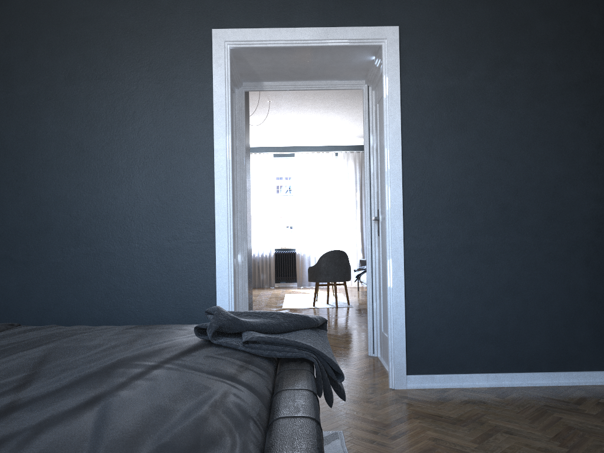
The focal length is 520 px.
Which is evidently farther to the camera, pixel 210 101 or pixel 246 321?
pixel 210 101

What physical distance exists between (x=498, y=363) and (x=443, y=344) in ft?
1.21

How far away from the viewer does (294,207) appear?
11.2m

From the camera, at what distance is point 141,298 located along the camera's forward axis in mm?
3284

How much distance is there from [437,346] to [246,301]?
161cm

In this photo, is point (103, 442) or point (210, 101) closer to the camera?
point (103, 442)

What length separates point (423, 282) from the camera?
3.30m

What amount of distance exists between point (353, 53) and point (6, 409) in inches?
125

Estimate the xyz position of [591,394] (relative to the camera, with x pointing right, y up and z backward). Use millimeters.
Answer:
(1707, -939, -3080)

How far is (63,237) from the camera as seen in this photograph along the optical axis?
3285 millimetres

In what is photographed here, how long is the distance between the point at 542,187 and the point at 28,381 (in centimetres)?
308

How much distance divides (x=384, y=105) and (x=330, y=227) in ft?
24.6

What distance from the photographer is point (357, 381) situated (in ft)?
11.4

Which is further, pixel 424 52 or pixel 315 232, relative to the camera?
pixel 315 232

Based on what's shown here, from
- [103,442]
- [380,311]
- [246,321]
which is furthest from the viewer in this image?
[380,311]

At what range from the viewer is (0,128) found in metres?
3.29

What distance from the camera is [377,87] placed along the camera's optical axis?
4.01 meters

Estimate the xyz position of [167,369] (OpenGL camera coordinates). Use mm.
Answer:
(-336, -336, -1305)

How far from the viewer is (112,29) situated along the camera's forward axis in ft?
10.8

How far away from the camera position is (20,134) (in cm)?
329

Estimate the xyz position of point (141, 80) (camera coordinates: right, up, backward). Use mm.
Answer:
(-1012, 975, -3304)

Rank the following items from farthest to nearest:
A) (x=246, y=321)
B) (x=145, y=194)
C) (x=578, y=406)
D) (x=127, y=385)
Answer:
(x=145, y=194), (x=578, y=406), (x=246, y=321), (x=127, y=385)

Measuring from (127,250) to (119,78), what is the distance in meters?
1.09
